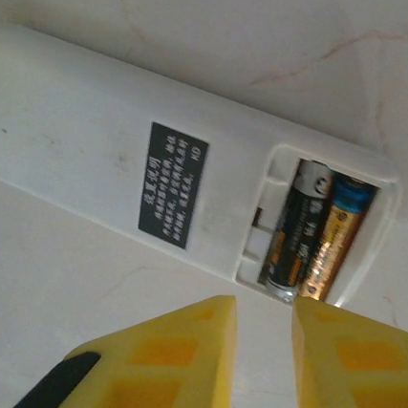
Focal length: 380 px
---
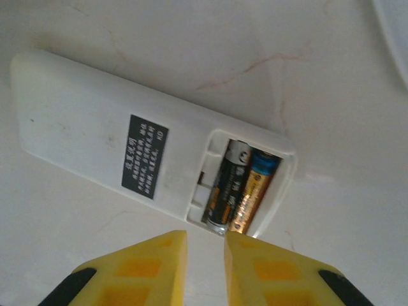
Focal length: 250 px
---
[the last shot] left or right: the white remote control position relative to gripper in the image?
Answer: Left
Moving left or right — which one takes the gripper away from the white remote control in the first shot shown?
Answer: Right
